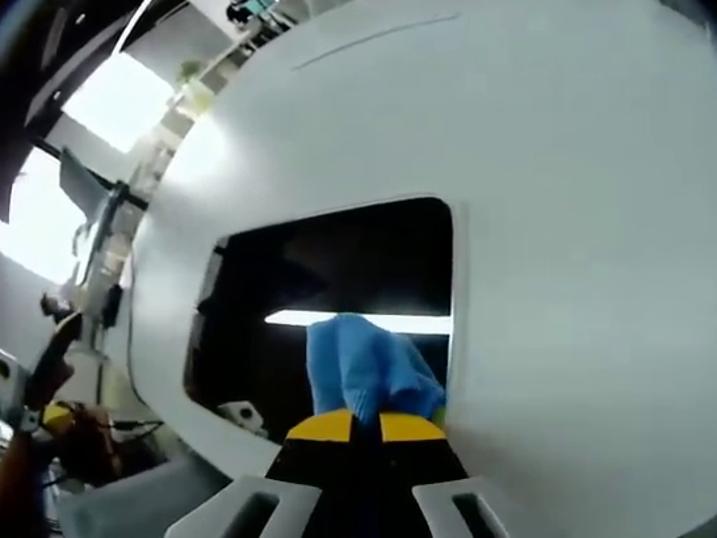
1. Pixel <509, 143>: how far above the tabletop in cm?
about 0.0 cm
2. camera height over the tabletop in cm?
about 13.5 cm
